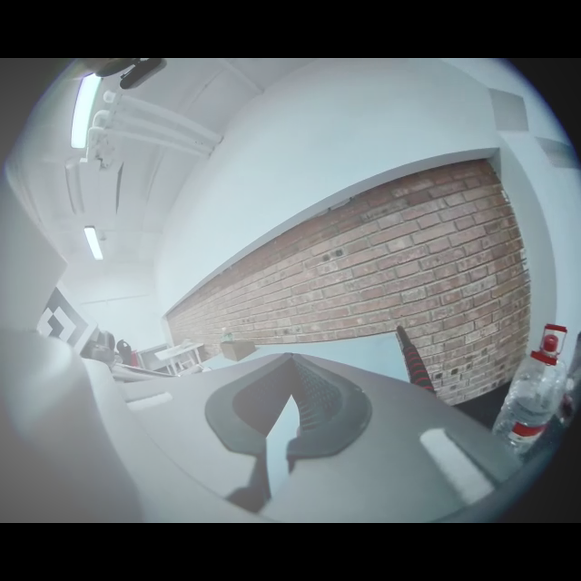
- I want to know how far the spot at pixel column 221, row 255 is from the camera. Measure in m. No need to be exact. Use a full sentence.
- Relative to the camera, the spot at pixel column 221, row 255 sits at a depth of 0.93 m.
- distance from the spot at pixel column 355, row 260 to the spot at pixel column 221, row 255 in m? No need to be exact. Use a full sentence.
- Measured point to point, the spot at pixel column 355, row 260 and the spot at pixel column 221, row 255 are 0.90 m apart.
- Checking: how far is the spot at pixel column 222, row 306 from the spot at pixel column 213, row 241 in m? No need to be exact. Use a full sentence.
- The segment joining the spot at pixel column 222, row 306 and the spot at pixel column 213, row 241 has a length of 0.60 m.
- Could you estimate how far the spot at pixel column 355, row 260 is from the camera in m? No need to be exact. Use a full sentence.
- The z-distance from the camera to the spot at pixel column 355, row 260 is 0.61 m.
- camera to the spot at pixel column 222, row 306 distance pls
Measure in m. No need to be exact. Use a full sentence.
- The depth of the spot at pixel column 222, row 306 is 1.22 m.
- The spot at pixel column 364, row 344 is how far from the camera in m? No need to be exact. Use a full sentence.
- As far as I can tell, the spot at pixel column 364, row 344 is 0.55 m from the camera.
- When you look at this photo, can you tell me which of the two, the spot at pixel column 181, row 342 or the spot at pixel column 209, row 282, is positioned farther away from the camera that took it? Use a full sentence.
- In this photo, of the spot at pixel column 181, row 342 and the spot at pixel column 209, row 282, the more distant one is the spot at pixel column 181, row 342.
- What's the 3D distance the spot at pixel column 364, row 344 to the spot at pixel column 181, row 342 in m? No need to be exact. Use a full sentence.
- The 3D distance between the spot at pixel column 364, row 344 and the spot at pixel column 181, row 342 comes to 3.41 m.
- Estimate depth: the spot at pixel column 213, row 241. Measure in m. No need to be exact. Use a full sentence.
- Along the camera's viewing axis, the spot at pixel column 213, row 241 is 0.97 m out.
